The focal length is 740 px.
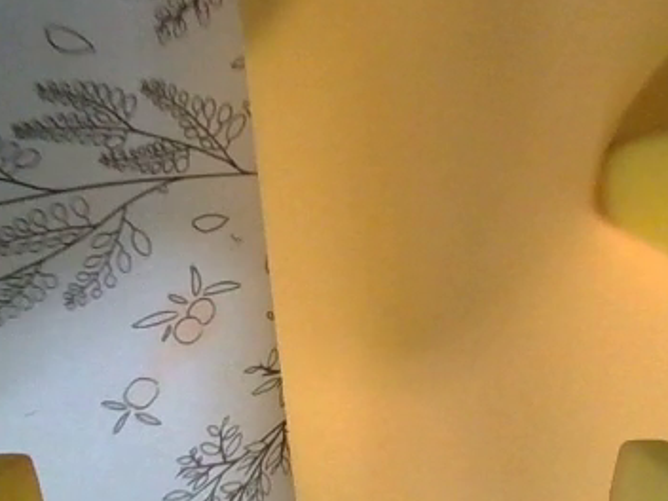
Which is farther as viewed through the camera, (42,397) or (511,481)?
(511,481)

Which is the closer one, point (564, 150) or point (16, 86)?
point (16, 86)

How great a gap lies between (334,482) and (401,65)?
0.254 feet

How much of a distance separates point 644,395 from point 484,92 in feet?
0.232

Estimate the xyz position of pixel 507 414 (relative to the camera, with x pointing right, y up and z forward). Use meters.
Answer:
(0.032, -0.031, 0.141)

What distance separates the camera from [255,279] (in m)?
0.133

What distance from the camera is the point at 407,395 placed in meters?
0.135

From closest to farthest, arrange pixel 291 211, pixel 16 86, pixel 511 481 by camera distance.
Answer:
pixel 16 86
pixel 291 211
pixel 511 481

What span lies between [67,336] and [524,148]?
8.2cm

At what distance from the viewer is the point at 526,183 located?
0.426 feet

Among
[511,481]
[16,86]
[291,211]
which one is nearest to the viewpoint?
[16,86]

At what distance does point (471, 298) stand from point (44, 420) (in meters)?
0.074

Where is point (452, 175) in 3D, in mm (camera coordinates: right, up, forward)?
(20, 13, 126)

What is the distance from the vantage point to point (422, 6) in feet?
0.383

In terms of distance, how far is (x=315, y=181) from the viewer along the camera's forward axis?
0.404ft

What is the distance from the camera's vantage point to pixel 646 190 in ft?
0.418

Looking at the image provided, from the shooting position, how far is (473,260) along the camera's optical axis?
0.430 ft

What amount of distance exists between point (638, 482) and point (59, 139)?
0.090 m

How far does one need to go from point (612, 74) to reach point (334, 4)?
0.168ft

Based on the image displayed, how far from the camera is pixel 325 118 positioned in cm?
12.0

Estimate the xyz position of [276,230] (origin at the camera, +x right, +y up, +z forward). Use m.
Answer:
(-0.010, 0.003, 0.126)

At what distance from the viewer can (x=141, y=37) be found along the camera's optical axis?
0.111 metres

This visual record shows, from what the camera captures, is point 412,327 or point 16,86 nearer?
point 16,86
